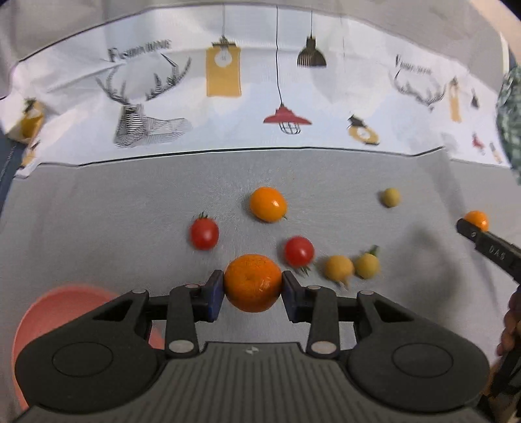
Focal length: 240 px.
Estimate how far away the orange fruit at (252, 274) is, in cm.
14.1
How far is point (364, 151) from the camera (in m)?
0.356
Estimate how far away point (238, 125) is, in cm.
35.0
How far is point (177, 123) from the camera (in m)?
0.342
